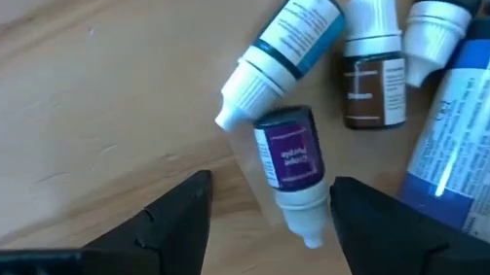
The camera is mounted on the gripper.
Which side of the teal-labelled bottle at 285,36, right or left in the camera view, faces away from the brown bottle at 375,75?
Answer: left
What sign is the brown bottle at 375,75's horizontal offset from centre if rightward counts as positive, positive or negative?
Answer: positive
